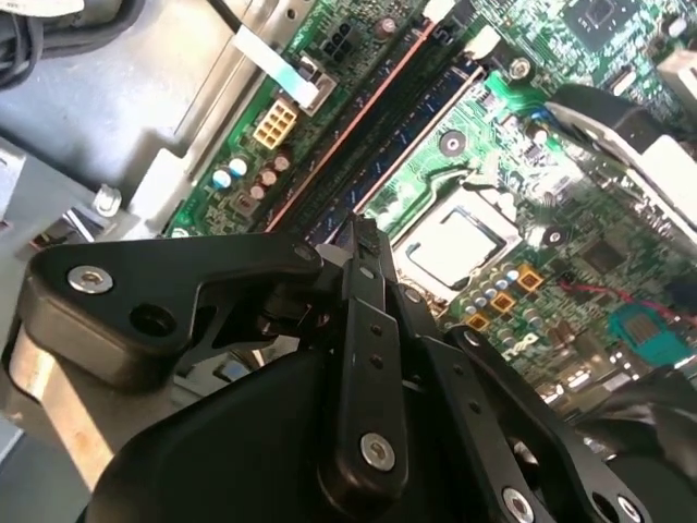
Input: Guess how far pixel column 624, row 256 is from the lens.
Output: Around 22 cm.
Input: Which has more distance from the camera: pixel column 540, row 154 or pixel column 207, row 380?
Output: Pixel column 207, row 380, by depth.
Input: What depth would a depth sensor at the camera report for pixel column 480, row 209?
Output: 21 cm from the camera.
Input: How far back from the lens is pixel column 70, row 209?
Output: It's about 20 cm away.
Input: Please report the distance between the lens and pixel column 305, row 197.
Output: About 20 cm from the camera.
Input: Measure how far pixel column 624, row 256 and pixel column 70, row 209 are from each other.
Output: Close to 28 cm.
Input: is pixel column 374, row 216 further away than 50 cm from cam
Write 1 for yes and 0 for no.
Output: 0
